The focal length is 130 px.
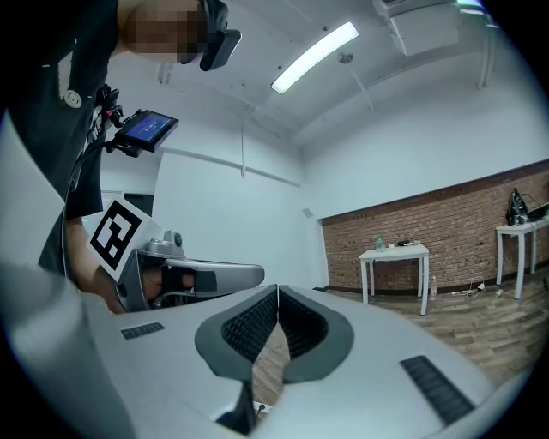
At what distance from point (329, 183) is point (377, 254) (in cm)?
147.1

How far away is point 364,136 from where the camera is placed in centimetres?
170.2

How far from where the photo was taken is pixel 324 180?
232.8 centimetres

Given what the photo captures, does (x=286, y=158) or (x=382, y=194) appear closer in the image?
(x=382, y=194)

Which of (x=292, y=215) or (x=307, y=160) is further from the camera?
(x=307, y=160)

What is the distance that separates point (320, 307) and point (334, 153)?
2.703 metres

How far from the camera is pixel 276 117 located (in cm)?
194.7

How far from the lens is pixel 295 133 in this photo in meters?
2.349

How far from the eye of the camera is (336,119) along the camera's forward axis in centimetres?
193.3

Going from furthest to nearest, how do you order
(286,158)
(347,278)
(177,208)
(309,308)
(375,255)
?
(286,158), (347,278), (375,255), (177,208), (309,308)

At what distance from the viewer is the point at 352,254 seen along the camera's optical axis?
6.611 ft

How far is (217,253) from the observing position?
133.5 centimetres

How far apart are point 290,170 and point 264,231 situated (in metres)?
1.353

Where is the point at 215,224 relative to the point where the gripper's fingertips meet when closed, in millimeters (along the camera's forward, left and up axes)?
(1278, 689, 31)

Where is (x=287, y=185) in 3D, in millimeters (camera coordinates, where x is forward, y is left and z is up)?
(2292, -193, 667)

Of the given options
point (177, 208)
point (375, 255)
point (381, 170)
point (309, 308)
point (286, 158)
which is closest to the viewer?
point (309, 308)

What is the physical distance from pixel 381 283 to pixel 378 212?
3.680 ft

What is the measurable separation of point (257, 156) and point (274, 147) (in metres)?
0.543

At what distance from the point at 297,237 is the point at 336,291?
128.8 cm

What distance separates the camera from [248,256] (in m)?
1.570

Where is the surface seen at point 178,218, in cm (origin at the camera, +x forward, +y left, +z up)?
(113.7, 100.4, 4.2)

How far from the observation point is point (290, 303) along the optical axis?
86mm

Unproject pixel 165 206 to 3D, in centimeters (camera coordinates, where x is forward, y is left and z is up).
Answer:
(106.7, 112.2, 16.3)

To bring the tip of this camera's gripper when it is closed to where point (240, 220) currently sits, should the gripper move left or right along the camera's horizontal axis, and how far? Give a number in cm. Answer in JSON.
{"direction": "left", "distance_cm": 45.5}

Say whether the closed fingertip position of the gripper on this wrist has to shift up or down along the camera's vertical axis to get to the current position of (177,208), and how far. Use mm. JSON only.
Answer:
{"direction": "up", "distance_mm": 193}

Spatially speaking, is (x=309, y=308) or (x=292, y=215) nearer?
(x=309, y=308)

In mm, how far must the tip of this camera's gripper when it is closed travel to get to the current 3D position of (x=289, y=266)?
1999
